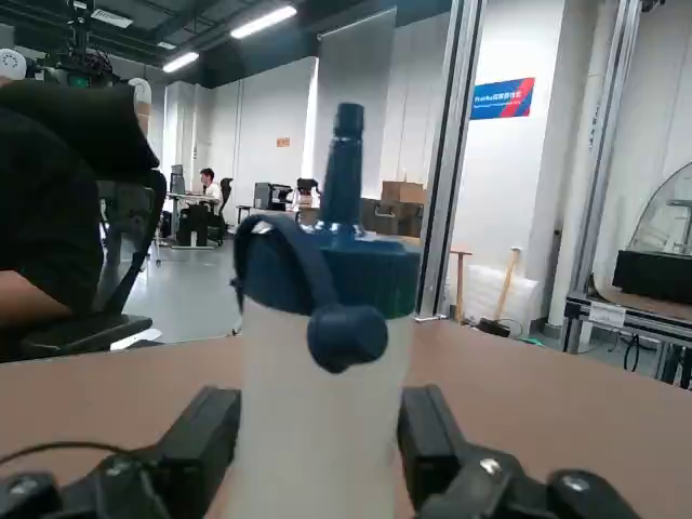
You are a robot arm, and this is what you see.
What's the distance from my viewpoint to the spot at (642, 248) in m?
1.41 m.
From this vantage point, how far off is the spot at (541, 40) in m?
3.20 m.
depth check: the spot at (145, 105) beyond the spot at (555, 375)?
Yes.
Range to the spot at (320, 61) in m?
5.66 m.
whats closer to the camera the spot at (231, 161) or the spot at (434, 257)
The spot at (434, 257).
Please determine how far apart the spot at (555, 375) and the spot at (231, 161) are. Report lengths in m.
6.48 m.
